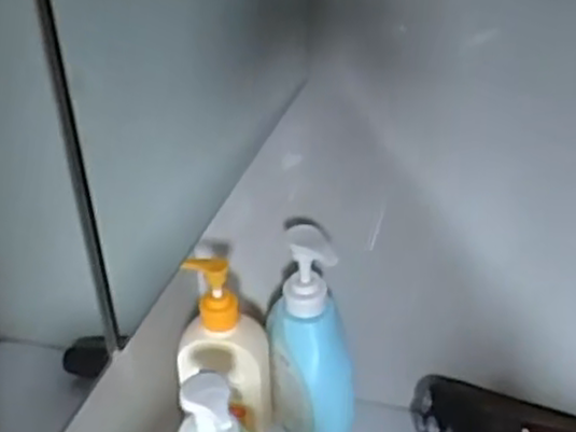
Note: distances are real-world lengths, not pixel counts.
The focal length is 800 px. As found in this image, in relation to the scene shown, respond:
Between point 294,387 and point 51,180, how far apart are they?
0.944ft

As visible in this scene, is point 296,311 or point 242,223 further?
point 242,223

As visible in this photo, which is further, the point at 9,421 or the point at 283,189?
the point at 9,421

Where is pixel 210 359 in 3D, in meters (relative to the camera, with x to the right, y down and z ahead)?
(-0.063, 0.116, 0.644)

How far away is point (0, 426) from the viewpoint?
759 millimetres

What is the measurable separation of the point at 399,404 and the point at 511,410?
109 mm

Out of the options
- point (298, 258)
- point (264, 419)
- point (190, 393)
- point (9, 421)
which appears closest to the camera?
point (190, 393)

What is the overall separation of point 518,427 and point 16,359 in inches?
20.04

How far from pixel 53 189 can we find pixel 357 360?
327 millimetres

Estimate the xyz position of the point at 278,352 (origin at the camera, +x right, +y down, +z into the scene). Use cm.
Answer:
(-0.8, 11.4, 65.9)

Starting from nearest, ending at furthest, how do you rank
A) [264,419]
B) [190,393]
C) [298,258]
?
[190,393], [298,258], [264,419]

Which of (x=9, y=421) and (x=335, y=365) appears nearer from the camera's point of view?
(x=335, y=365)

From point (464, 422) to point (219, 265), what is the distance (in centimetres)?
25.4

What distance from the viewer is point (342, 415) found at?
2.154 ft

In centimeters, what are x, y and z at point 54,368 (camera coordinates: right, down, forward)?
(-23.9, 15.6, 80.5)

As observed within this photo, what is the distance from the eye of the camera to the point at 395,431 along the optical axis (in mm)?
736

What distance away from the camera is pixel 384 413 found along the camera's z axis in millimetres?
747

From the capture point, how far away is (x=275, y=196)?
693mm

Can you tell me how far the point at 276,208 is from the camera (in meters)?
0.700

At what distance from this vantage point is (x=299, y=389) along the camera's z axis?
0.645 meters

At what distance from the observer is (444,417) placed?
0.675 meters

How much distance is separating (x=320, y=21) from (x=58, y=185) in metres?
0.295

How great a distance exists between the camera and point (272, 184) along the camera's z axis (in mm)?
689
